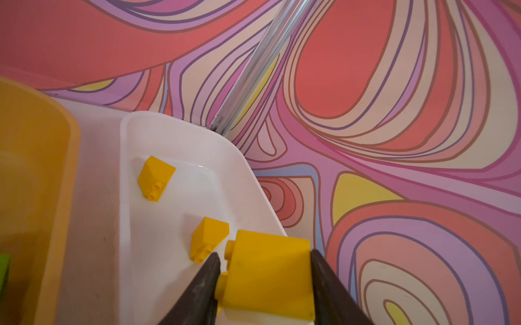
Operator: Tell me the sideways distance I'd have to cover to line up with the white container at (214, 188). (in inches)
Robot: left 3 in
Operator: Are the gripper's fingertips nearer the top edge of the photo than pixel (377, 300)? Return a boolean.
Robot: true
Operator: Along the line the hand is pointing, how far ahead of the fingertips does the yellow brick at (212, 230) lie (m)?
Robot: 0.08 m
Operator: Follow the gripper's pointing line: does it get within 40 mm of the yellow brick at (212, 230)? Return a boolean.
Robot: false
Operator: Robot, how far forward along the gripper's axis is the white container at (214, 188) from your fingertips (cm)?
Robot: 18 cm
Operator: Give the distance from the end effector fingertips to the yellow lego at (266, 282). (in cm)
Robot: 2 cm
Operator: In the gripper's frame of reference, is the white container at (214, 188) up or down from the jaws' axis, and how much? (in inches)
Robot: down 3 in
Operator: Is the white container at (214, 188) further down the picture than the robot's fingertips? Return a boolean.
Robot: false
